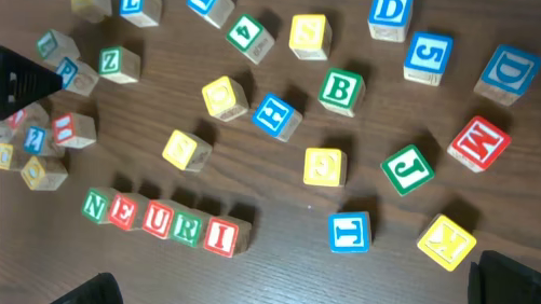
Query: From the camera's perspective, if the gripper moves sideways to knock the green cube seen at (408, 169) aside, is the gripper side closest to the green cube seen at (408, 169) its left or right?
Result: right
Query: Would panning the wrist camera slightly left bring the green cube seen at (408, 169) nearer the image centre?
Result: no
